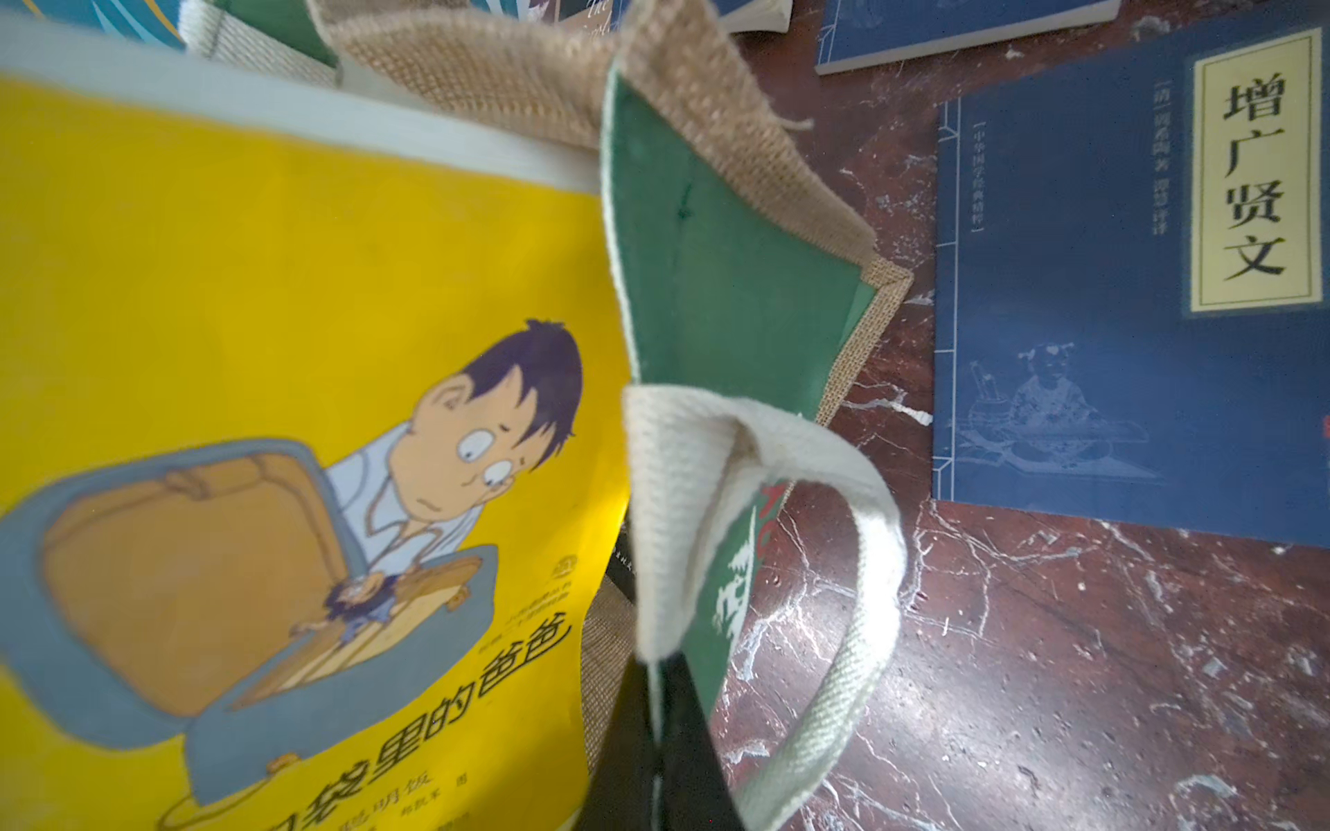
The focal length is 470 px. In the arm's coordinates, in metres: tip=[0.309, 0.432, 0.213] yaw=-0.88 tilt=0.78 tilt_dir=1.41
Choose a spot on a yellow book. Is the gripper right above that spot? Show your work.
Yellow book: pixel (289, 360)
Where the gripper would land: (851, 537)
Gap right in the picture ≈ -0.024 m
Gap up in the picture ≈ 0.053 m
Picture right, in the arm's axes = (cos(yaw), sin(yaw)) = (cos(-0.88), sin(-0.88)) = (0.637, -0.771)
Picture up, in the arm's axes = (-sin(yaw), cos(yaw)) = (0.771, 0.637)
Move = gap right · picture right + gap up · picture up = -0.024 · (0.637, -0.771) + 0.053 · (0.771, 0.637) = (0.026, 0.052) m
Goal = tip + move = (0.309, 0.432) + (0.026, 0.052) = (0.335, 0.484) m
Length of the move = √(0.026² + 0.052²) = 0.058 m
Lined up (within 0.02 m)? 0.058 ≥ 0.02, so no
